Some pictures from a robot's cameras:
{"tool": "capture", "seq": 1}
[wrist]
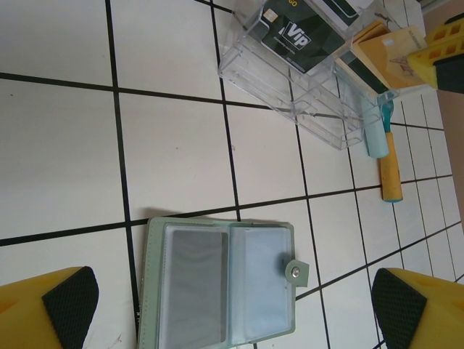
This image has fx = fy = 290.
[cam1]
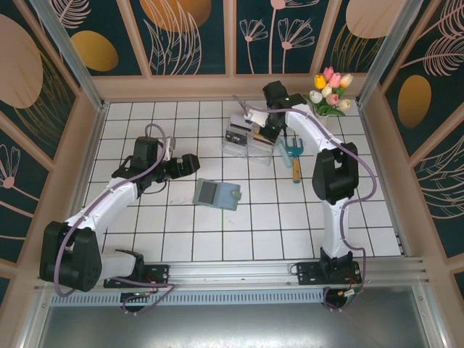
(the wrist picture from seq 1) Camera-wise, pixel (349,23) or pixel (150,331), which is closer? Pixel (150,331).
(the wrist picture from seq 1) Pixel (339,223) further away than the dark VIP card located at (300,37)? Yes.
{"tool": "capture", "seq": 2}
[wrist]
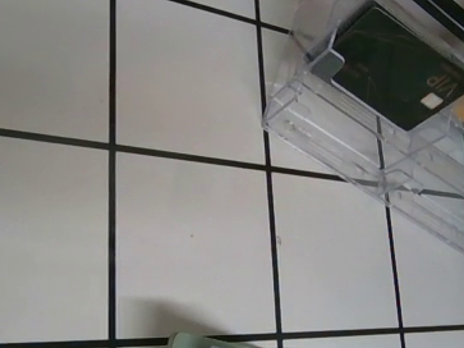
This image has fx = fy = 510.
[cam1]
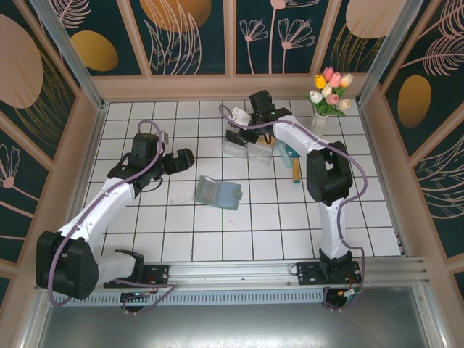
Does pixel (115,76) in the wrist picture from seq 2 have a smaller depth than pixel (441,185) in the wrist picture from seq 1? Yes.
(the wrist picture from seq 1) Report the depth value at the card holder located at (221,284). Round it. Approx. 23 centimetres.
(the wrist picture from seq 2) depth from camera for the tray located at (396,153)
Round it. Approx. 37 centimetres.
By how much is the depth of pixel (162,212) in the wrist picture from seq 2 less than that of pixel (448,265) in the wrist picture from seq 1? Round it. 26 centimetres.
